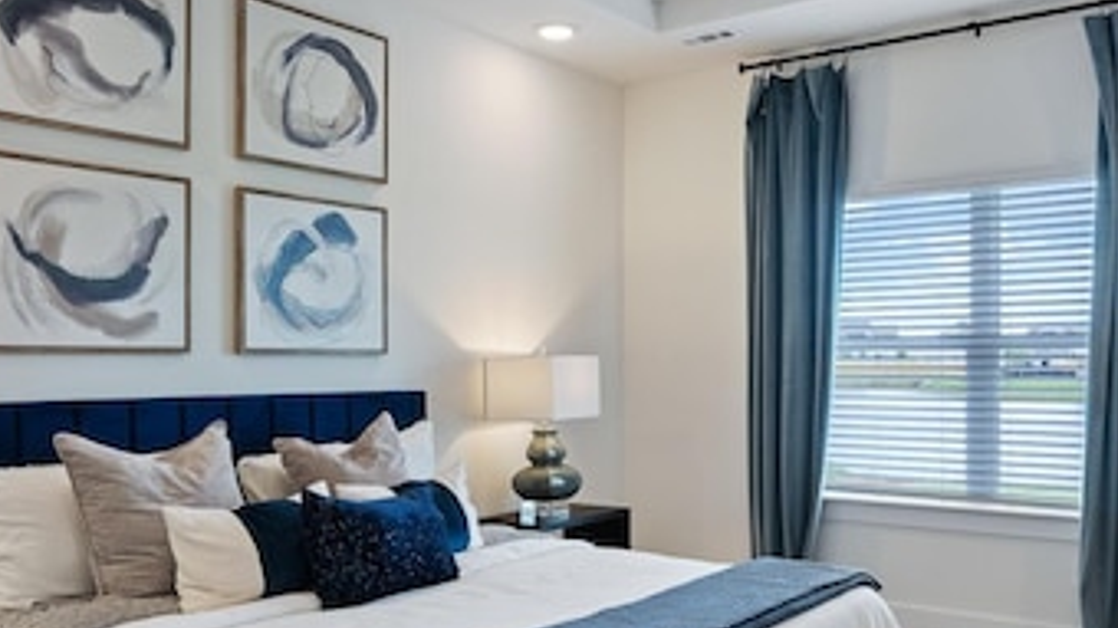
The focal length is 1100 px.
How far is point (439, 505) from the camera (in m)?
3.693
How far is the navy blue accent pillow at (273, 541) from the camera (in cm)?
311.5
